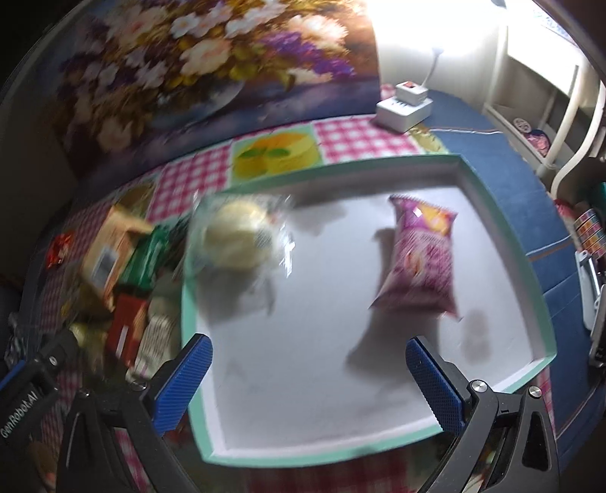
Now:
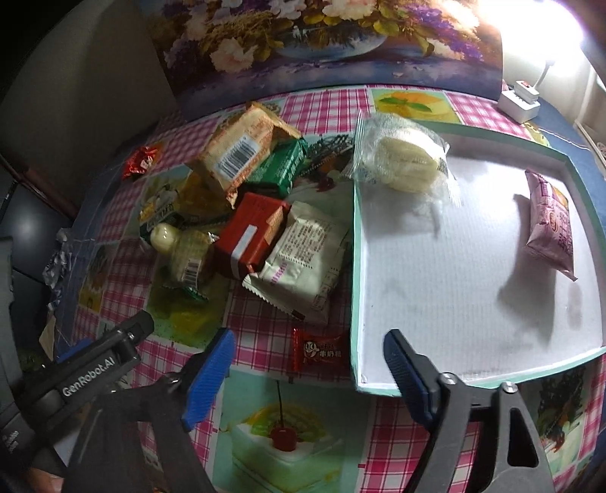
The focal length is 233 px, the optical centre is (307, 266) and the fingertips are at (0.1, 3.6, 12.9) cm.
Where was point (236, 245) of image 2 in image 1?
[118, 344]
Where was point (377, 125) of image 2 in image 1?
[205, 209]
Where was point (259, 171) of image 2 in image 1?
[126, 271]
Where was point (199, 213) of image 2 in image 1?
[96, 312]
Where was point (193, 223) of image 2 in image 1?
[96, 320]
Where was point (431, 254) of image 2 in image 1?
[266, 331]
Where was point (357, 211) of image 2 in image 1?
[188, 308]
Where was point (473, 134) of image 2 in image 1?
[324, 173]
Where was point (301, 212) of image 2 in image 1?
[157, 308]
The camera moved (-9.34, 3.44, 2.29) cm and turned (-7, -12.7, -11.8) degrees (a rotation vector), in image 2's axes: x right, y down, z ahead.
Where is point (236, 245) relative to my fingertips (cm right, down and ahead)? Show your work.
In image 1: (118, 344)
Lens distortion: too large to triangulate
Depth ≈ 17.5 cm
Right of the camera ≈ -5.5 cm
Down from the camera ≈ -1.7 cm
From the fingertips = (right, down, depth) - fingertips = (-5.5, -1.7, 17.5) - (0.1, 3.6, 12.9) = (-5.6, -5.3, 4.6) cm
Would the fingertips close on that exact spot? no
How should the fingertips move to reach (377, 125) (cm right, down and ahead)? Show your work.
In image 1: (205, 209)
Lens distortion: too large to triangulate
Depth ≈ 16.9 cm
Right of the camera ≈ 6.1 cm
Down from the camera ≈ -12.3 cm
From the fingertips = (right, down, depth) - fingertips = (6.1, -12.3, 16.9) - (0.1, 3.6, 12.9) = (6.0, -15.9, 4.0) cm
Would the fingertips close on that exact spot? no
